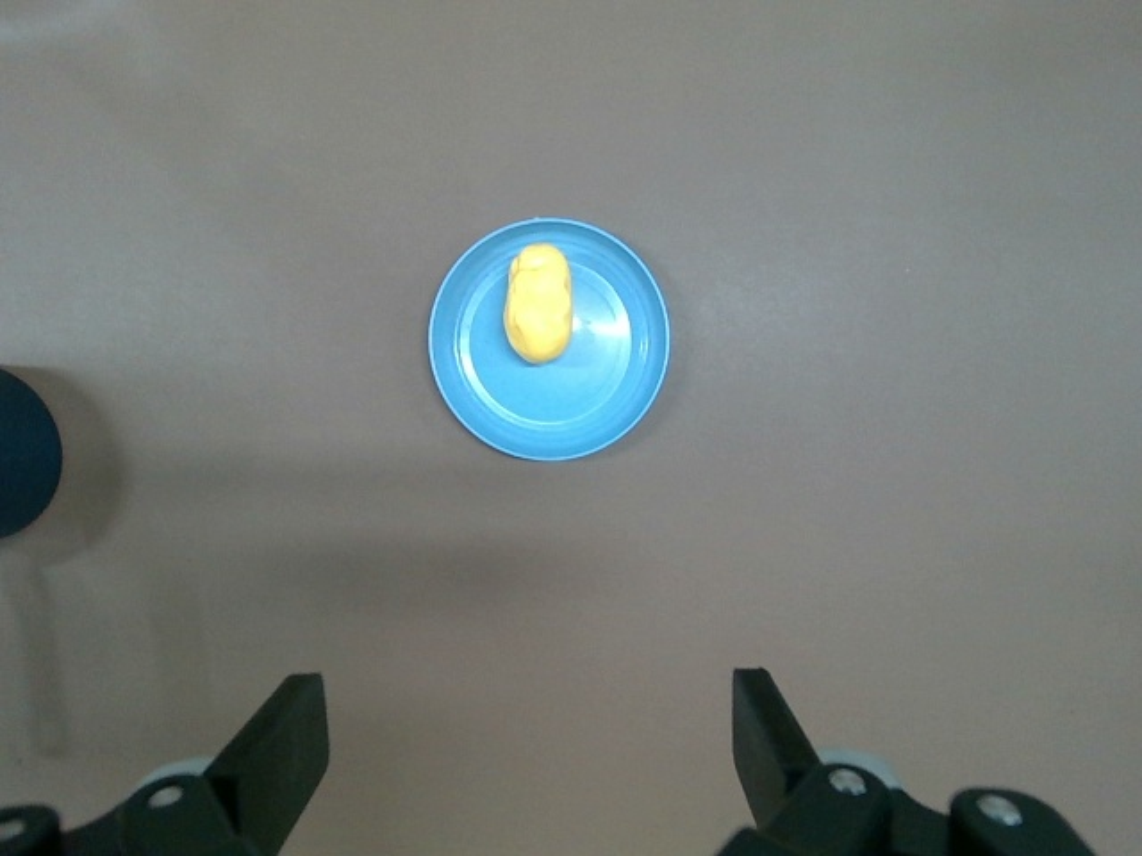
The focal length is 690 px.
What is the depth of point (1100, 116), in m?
0.558
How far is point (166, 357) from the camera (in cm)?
59.8
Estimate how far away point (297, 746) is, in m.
0.133
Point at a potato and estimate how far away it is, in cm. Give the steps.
Pixel: (537, 304)
Edge pixels: (537, 245), (537, 362)
Apparent span = 362 - 245 = 117 px
Actual span ≈ 9.1 cm
Depth = focal length * actual span / apparent span = 690 * 9.1 / 117 = 53.7 cm
